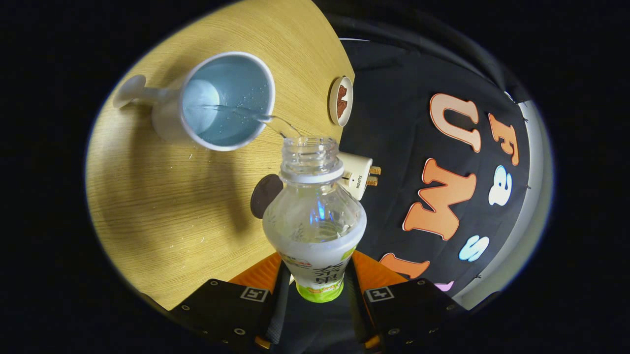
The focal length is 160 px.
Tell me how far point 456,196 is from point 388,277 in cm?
69.3

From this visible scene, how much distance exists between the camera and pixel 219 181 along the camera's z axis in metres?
0.205

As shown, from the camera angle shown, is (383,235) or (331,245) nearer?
(331,245)

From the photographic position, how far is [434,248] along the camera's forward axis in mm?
550

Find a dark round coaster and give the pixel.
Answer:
(263, 194)

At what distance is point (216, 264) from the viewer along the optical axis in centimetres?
21.5

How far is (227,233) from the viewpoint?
0.236 metres

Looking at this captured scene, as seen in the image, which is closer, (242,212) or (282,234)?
(282,234)

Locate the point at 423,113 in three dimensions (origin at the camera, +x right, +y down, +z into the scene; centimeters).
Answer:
(46.6, -35.8, 54.7)

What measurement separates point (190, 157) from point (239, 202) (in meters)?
0.129

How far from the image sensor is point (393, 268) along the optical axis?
0.625 meters

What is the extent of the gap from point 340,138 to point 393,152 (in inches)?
9.66

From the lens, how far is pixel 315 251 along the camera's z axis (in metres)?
0.076

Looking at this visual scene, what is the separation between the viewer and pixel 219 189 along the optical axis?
0.681ft

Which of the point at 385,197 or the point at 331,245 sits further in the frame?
the point at 385,197

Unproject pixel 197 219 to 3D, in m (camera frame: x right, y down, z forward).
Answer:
(-0.173, 0.058, 0.176)

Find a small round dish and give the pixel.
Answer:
(341, 101)

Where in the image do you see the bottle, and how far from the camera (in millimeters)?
(315, 216), 81 millimeters

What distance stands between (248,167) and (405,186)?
1.930 ft

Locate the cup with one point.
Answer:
(221,101)

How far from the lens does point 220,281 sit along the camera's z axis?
67 mm
